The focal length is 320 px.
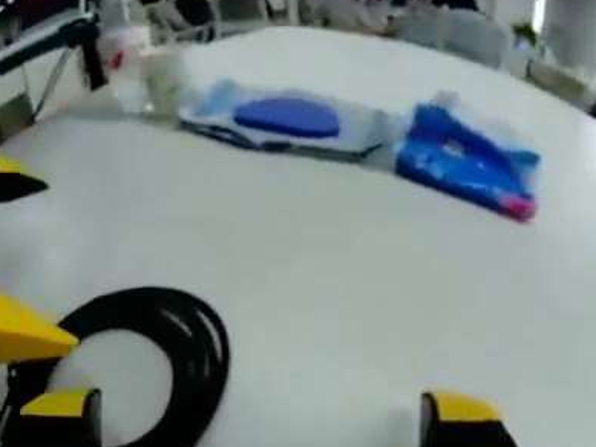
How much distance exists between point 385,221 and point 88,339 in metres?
0.197

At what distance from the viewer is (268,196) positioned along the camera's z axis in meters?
0.231

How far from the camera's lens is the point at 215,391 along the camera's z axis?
121mm

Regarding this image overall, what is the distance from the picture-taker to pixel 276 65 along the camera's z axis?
518 mm

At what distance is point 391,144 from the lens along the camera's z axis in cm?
26.2

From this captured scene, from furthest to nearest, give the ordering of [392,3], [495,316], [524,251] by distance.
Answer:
[392,3]
[524,251]
[495,316]

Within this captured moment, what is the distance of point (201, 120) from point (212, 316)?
0.734 ft

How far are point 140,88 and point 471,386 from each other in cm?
42.1

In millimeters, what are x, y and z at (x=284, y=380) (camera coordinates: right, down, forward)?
(-5, 69, 132)

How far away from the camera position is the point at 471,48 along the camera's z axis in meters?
1.549

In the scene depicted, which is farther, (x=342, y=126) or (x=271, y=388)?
(x=342, y=126)

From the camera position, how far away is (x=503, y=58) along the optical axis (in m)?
1.482

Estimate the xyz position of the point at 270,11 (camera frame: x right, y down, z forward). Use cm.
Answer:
(-16.4, -175.5, 226.5)

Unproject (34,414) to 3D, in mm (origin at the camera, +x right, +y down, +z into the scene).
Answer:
(-76, 55, 59)

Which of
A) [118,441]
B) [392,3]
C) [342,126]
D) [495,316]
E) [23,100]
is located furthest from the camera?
[392,3]

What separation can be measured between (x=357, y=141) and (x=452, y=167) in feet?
0.279

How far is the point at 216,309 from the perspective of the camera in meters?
0.159

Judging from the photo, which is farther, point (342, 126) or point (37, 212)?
point (342, 126)

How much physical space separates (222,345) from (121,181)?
18.1 cm

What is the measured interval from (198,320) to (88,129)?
336mm

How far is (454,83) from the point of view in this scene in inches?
20.92

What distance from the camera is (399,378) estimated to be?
134 mm
